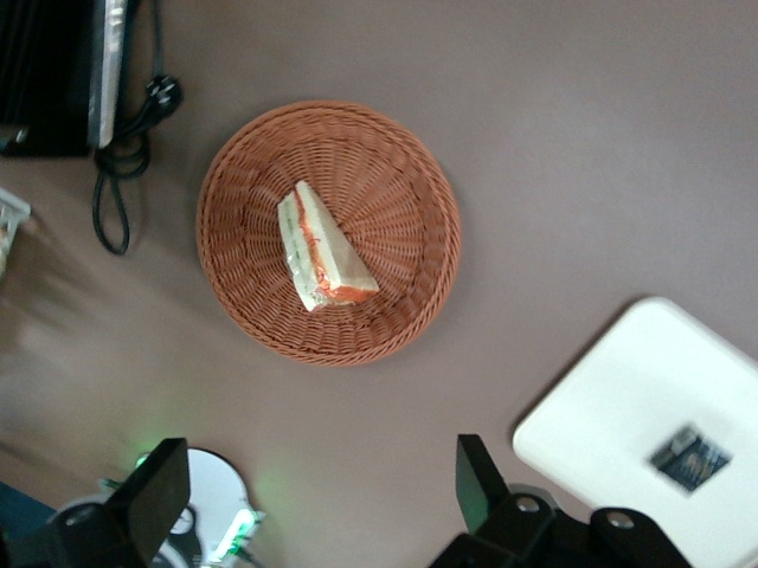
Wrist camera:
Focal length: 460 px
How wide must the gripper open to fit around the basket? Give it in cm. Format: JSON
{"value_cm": 29.4}

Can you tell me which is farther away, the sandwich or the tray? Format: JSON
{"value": "tray"}

